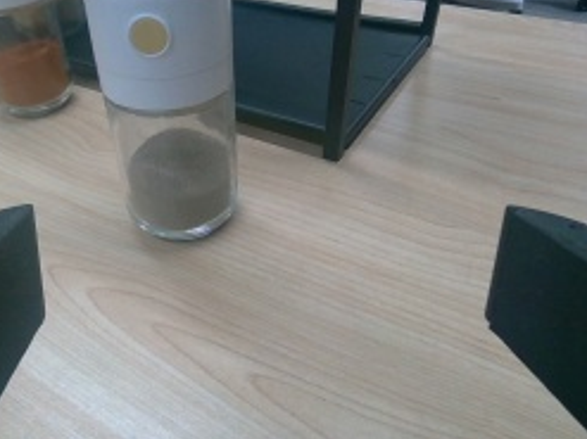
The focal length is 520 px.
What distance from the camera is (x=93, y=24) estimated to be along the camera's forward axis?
0.658 feet

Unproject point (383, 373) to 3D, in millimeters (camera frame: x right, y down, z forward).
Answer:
(36, 64, 225)

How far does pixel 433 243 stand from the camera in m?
0.287

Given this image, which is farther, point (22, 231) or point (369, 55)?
point (369, 55)

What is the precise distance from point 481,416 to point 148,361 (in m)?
0.135

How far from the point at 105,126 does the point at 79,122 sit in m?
0.024

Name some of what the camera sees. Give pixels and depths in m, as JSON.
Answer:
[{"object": "black two-tier rack", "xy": [348, 32], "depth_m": 0.275}]

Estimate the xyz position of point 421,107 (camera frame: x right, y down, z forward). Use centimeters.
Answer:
(9.4, -8.3, 39.7)

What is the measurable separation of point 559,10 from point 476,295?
2.295 metres

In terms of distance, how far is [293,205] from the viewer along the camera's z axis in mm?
306

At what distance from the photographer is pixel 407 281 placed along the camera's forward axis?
0.266m

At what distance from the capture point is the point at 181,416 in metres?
0.204

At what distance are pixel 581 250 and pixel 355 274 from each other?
0.184 meters

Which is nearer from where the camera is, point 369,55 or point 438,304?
point 438,304

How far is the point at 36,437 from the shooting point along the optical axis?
19.2 centimetres

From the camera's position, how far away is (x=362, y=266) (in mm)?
271

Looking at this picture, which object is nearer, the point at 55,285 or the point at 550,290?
the point at 550,290

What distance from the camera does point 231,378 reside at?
0.716 feet
